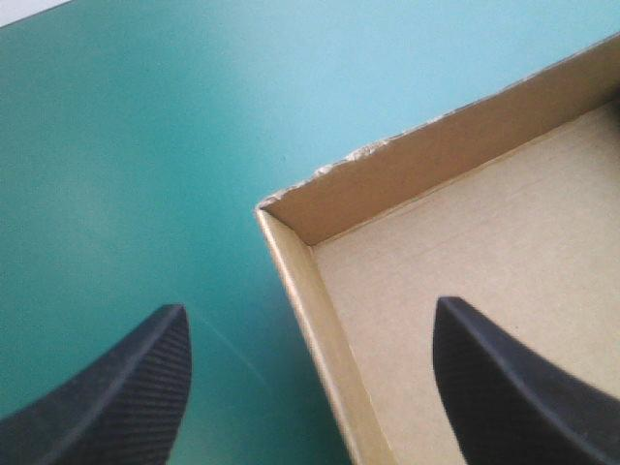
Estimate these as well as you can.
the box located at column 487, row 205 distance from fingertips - 19.5 cm.
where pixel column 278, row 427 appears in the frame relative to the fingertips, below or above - Below.
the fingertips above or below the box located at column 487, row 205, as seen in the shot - Below.
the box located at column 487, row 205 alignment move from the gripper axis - Right by 10.6 cm / down by 2.6 cm.
